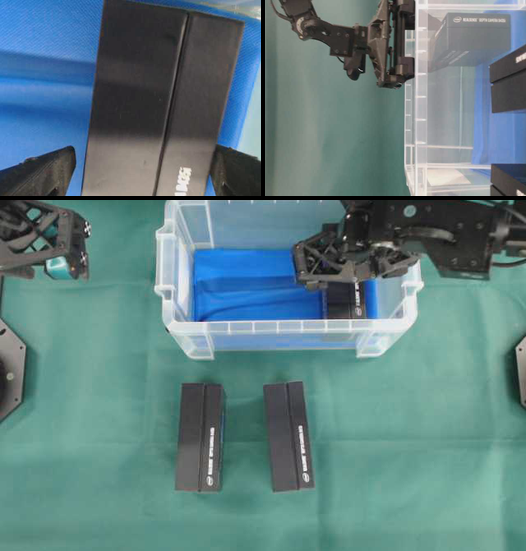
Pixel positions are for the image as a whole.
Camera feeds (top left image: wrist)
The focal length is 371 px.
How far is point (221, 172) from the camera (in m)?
0.14
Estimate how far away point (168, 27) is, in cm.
13.5
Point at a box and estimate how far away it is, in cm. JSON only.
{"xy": [156, 143], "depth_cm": 15.0}
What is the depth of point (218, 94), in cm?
14.3
